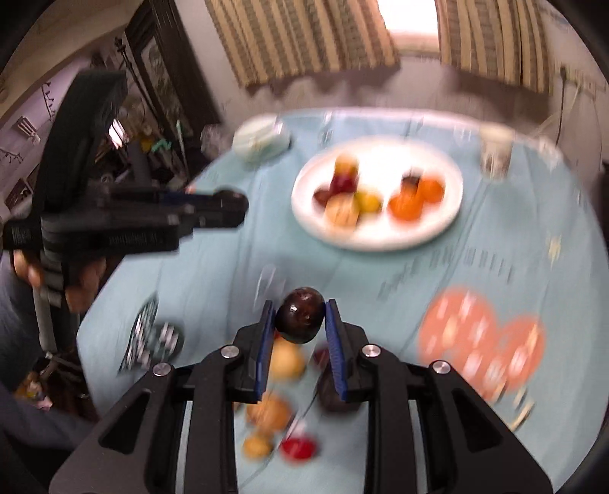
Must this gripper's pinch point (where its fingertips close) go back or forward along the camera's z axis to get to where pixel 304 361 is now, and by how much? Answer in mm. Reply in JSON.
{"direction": "forward", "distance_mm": 75}

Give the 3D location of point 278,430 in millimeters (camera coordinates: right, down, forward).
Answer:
(-21, 163, 162)

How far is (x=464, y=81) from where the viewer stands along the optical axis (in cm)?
57.7

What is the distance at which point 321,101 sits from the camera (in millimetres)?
1036

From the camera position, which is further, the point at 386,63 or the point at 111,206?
the point at 386,63

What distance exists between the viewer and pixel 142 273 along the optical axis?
0.387 meters

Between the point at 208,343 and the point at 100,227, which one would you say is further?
the point at 208,343

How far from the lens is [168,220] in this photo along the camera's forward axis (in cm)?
10.0

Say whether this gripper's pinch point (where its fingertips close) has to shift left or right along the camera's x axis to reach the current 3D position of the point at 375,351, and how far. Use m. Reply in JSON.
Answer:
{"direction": "right", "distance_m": 0.026}

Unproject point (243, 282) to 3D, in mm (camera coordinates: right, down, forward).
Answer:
(-78, 45, 304)

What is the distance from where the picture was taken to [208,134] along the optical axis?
1078 millimetres

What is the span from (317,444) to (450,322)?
0.175 metres

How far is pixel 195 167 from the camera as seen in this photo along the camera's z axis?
1620mm

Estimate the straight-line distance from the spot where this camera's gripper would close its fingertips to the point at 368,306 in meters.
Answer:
0.128

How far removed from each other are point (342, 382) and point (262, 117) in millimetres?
566

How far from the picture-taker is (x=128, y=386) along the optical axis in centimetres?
23.3

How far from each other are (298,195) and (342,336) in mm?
281

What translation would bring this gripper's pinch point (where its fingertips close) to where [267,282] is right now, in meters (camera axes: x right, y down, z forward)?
(-0.045, 0.007, 0.163)

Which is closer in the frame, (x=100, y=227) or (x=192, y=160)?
(x=100, y=227)

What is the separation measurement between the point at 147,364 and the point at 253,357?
0.291 m

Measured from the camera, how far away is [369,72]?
31.05 inches

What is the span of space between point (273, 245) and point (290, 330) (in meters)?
0.223

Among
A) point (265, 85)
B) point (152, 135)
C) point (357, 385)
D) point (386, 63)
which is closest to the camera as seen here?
point (357, 385)

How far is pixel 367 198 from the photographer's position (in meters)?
0.287

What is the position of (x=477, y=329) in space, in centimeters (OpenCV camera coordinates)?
(17.6, 8.1, 17.5)

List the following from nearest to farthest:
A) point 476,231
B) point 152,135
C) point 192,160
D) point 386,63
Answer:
1. point 476,231
2. point 386,63
3. point 192,160
4. point 152,135

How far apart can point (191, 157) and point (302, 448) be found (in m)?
1.860
